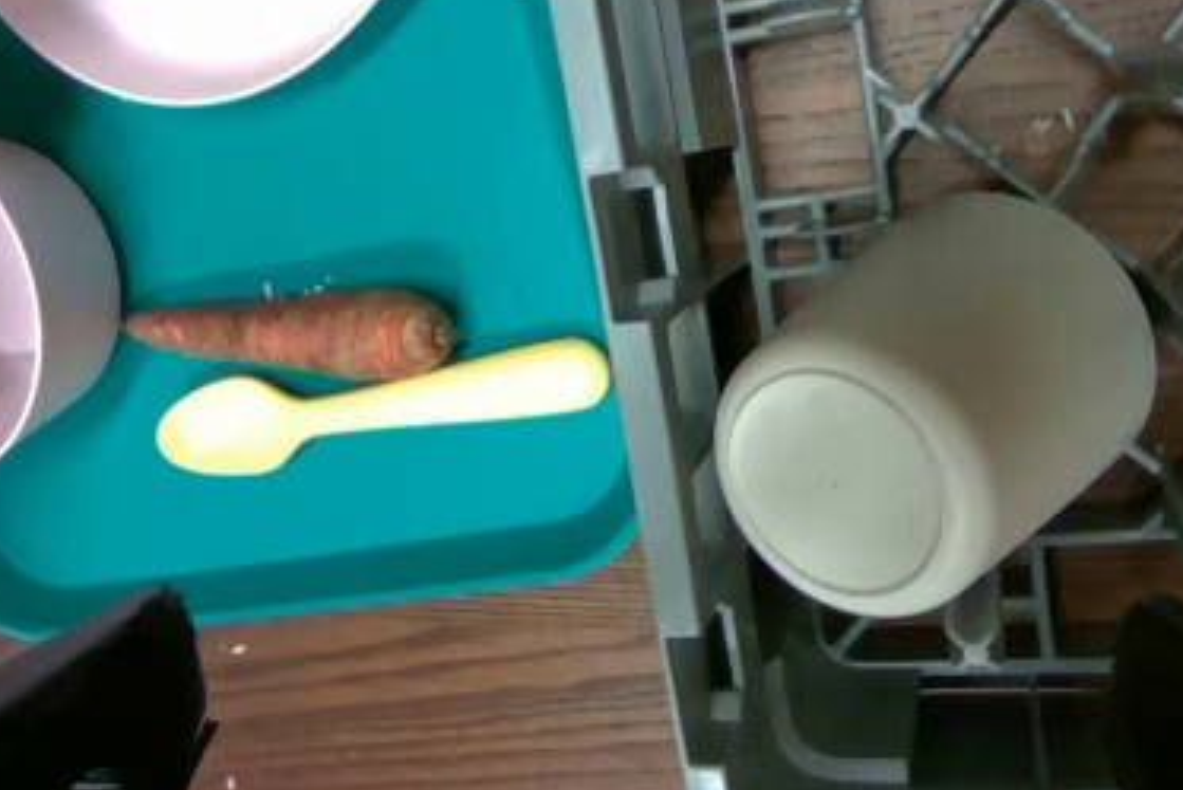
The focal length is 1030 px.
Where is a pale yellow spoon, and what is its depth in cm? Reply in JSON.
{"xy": [239, 426], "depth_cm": 33.7}
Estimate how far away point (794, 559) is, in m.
0.193
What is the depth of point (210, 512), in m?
0.364
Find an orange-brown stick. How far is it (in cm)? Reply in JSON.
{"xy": [375, 334], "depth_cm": 30.4}
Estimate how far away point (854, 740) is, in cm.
25.6
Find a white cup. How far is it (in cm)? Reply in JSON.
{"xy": [930, 410], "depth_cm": 17.0}
